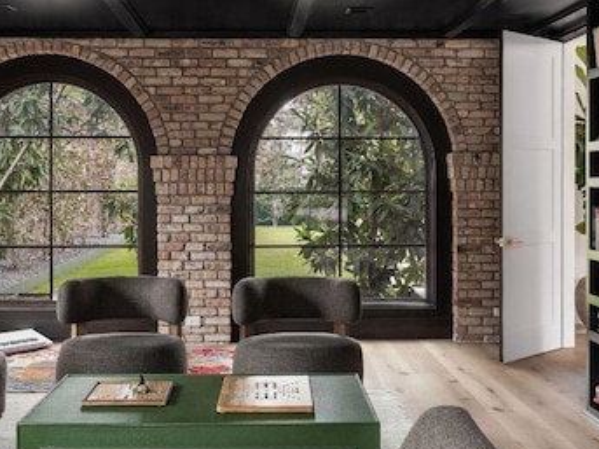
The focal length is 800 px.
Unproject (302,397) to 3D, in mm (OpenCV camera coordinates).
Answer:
(12, 667, 3144)

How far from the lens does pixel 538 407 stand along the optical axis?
16.2 ft

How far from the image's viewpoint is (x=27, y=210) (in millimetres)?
6768

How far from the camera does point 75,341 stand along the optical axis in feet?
14.2

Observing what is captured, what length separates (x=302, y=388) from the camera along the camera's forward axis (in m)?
3.29

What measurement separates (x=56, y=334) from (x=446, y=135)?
3.66 metres

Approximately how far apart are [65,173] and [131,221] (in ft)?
2.28

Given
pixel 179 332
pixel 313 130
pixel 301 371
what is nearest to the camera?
pixel 301 371

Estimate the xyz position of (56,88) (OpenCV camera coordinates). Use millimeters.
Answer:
(-2087, -1171, 6753)

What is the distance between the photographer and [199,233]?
6579 millimetres

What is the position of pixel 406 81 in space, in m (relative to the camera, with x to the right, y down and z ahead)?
(0.90, -1.21, 6.69)

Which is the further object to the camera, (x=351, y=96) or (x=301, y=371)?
(x=351, y=96)

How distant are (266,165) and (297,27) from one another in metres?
1.73

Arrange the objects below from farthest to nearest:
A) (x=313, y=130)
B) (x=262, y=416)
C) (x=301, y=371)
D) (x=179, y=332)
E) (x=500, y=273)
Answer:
1. (x=313, y=130)
2. (x=500, y=273)
3. (x=179, y=332)
4. (x=301, y=371)
5. (x=262, y=416)

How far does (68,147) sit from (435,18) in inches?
128

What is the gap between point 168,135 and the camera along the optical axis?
656cm

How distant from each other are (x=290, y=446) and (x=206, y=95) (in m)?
4.23

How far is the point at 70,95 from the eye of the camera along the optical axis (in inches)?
268

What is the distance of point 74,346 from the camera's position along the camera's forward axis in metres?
4.25

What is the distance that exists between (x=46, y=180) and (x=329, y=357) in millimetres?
3542

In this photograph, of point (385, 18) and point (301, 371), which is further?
point (385, 18)

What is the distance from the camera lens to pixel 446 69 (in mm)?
6664
